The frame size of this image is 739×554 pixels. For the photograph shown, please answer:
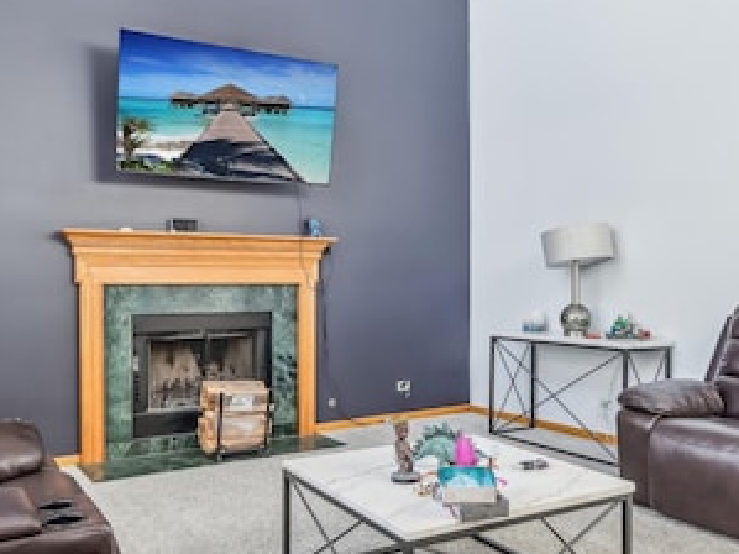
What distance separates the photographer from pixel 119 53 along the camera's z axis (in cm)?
435

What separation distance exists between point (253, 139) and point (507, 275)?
82.3 inches

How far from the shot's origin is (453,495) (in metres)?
2.17

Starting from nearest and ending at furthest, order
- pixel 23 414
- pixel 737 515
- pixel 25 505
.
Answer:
pixel 25 505, pixel 737 515, pixel 23 414

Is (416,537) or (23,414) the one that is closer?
(416,537)

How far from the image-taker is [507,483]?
8.22 ft

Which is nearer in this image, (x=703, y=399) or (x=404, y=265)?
(x=703, y=399)

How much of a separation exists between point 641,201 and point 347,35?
229cm

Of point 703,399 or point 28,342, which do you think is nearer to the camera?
point 703,399

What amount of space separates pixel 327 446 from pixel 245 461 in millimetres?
540

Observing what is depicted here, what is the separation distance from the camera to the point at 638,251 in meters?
4.63

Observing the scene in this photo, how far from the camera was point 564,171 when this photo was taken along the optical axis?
5.11m

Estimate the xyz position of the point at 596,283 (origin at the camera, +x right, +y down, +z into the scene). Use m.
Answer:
(1.46, 0.04, 4.89)

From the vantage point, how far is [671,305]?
4.45 m

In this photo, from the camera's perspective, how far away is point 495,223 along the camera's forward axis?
18.7ft

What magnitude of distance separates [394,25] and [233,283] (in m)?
2.25

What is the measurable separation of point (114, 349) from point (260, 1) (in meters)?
2.40

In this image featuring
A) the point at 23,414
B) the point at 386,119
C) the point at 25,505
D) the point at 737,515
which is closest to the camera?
the point at 25,505

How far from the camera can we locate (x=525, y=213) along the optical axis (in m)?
5.43

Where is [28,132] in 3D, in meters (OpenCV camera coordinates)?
(-1.88, -0.80, 4.30)

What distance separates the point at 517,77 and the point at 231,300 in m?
2.57

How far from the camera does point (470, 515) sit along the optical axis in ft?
7.14

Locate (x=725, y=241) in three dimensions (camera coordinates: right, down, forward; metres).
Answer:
(1.95, -0.20, 4.16)
